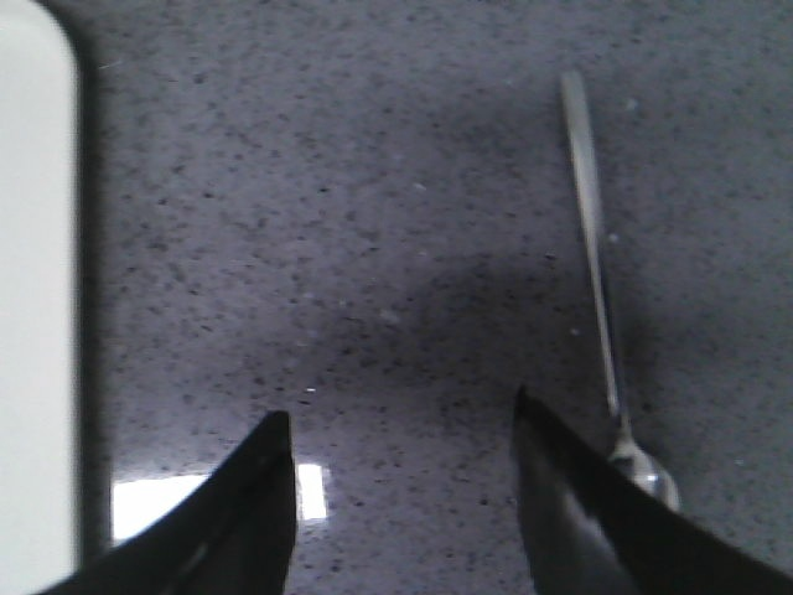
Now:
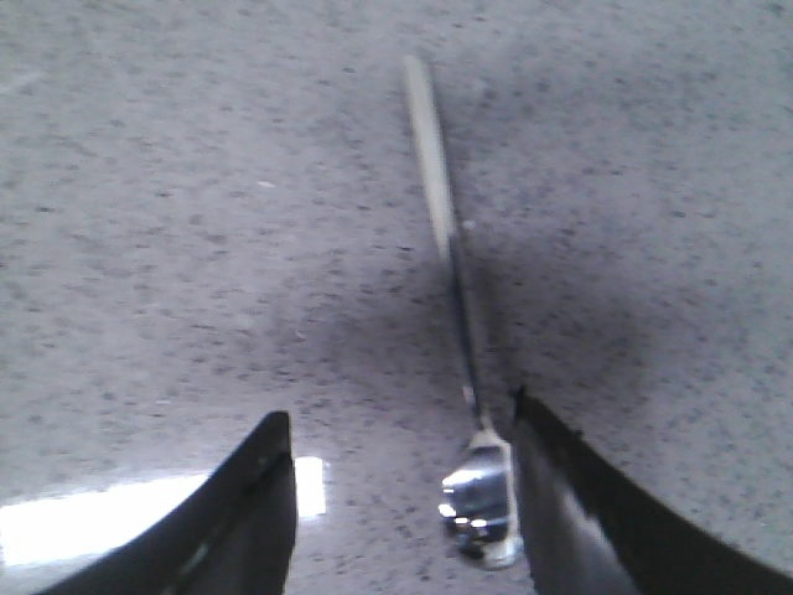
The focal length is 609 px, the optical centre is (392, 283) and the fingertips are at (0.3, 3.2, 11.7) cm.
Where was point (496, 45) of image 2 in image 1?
[650, 66]
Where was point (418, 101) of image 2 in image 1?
[574, 114]
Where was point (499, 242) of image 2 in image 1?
[643, 257]
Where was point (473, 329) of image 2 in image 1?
[616, 340]
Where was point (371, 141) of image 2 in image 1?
[523, 151]
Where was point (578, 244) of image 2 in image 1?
[718, 265]
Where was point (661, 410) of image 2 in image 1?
[788, 433]
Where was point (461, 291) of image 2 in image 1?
[608, 302]
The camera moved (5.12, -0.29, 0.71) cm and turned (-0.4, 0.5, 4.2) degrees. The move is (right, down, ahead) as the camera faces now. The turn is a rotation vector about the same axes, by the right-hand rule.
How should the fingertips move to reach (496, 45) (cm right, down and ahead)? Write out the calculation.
Match in image 1: (650, 66)
Lens distortion: small
Corrected for the turn = (650, 66) rotated by (0.4, -0.5, -4.2) degrees = (628, 44)
Parallax in x = 628 - 496 = 132 px
Pixels from centre = 628 - 392 = 236 px
Depth = (focal length * move right - pixels from centre * move ahead) / parallax = (609 * 5.12 - 236 * 0.71) / 132 = (3118.08 - 167.56) / 132 = 2950.52 / 132 = 22.4 cm
Right of the camera = (x - centre x) * depth / focal length = (496 - 392) * 22.4 / 609 = 3.8 cm
Down from the camera = (y - centre y) * depth / focal length = (45 - 283) * 22.4 / 609 = -8.8 cm
Offset = (right, down, depth) - fingertips = (3.8, -8.8, 22.4) - (0.3, 3.2, 11.7) = (3.5, -12.0, 10.7) cm
If I closed now, would that point be between the fingertips? no
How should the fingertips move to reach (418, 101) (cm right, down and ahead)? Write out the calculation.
Match in image 1: (574, 114)
Lens distortion: small
Corrected for the turn = (574, 114) rotated by (0.4, -0.5, -4.2) degrees = (556, 97)
Parallax in x = 556 - 418 = 138 px
Pixels from centre = 556 - 392 = 164 px
Depth = (focal length * move right - pixels from centre * move ahead) / parallax = (609 * 5.12 - 164 * 0.71) / 138 = (3118.08 - 116.44) / 138 = 3001.64 / 138 = 21.8 cm
Right of the camera = (x - centre x) * depth / focal length = (418 - 392) * 21.8 / 609 = 0.9 cm
Down from the camera = (y - centre y) * depth / focal length = (101 - 283) * 21.8 / 609 = -6.5 cm
Offset = (right, down, depth) - fingertips = (0.9, -6.5, 21.8) - (0.3, 3.2, 11.7) = (0.6, -9.7, 10.1) cm
If I closed now, would that point be between the fingertips? no
